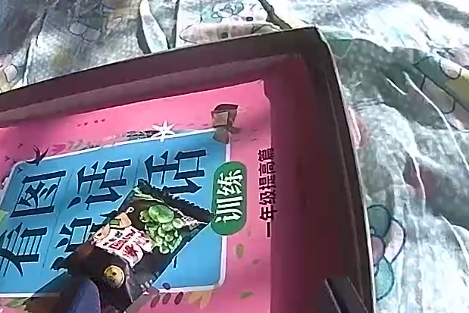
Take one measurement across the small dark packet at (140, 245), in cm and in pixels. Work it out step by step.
Actual span: about 3.9 cm
Edge pixels: (110, 216), (165, 269)
Span in the image = sqrt((165 - 110)^2 + (269 - 216)^2) = 76 px
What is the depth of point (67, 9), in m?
0.508
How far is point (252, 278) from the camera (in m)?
0.218
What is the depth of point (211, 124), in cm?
30.3
